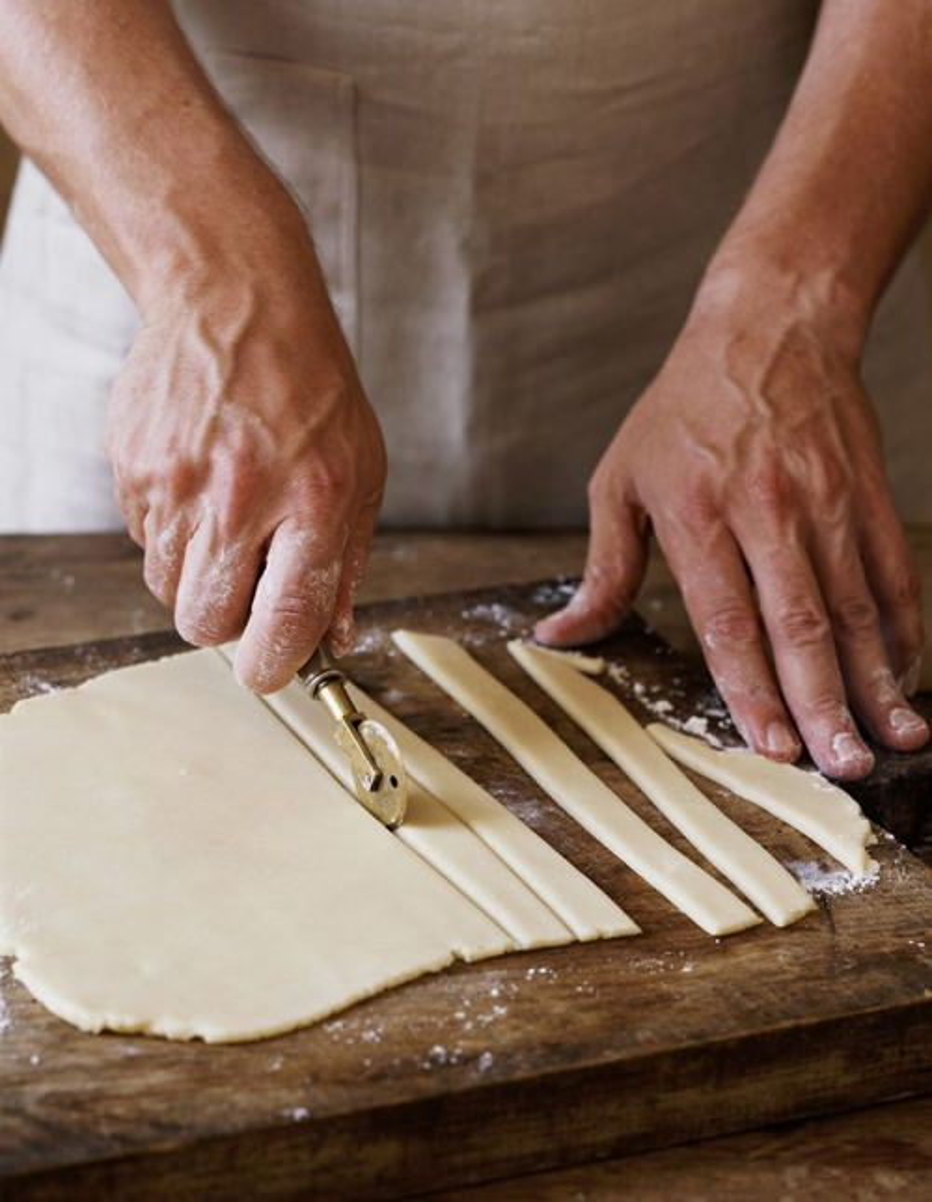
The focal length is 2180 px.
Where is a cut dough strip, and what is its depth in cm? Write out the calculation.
Position in the image: (575, 783)
Opposite edges: (399, 630), (742, 928)
Span in pixels = √((742 - 399)² + (928 - 630)²) = 454 px
True span ≈ 15.8 cm
Depth = focal length · true span / span in pixels = 2180 · 15.8 / 454 = 75.9 cm
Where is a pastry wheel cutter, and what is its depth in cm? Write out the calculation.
Position in the image: (360, 742)
Opposite edges: (314, 653), (401, 822)
Span in pixels = √((401 - 314)² + (822 - 653)²) = 190 px
True span ≈ 6.4 cm
Depth = focal length · true span / span in pixels = 2180 · 6.4 / 190 = 73.4 cm
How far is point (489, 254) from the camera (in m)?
0.942
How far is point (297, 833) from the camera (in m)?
0.720
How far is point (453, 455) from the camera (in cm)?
98.9
